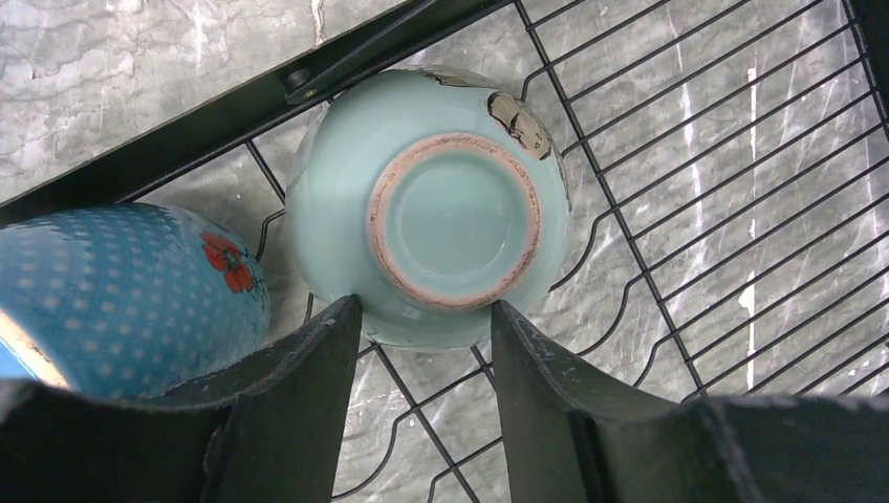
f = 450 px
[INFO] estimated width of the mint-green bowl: 9.2 centimeters
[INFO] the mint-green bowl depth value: 13.2 centimeters
